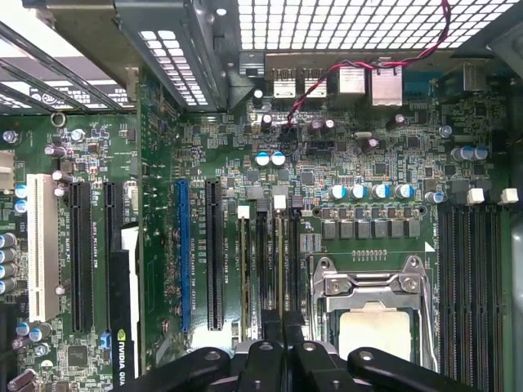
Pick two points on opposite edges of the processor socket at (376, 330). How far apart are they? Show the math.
Actual span ~ 4.3 cm
Edges: (340, 329), (410, 332)
Span in pixels = sqrt((410 - 340)**2 + (332 - 329)**2) = 70 px
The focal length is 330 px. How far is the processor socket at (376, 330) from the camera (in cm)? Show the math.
Distance = focal length * actual span / span in pixels = 330 * 4.3 / 70 = 20.3 cm
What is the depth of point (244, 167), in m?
0.201
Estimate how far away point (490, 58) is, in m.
0.174
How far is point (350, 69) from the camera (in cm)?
17.4
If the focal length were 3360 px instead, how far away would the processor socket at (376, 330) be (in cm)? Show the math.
Distance = focal length * actual span / span in pixels = 3360 * 4.3 / 70 = 206.4 cm
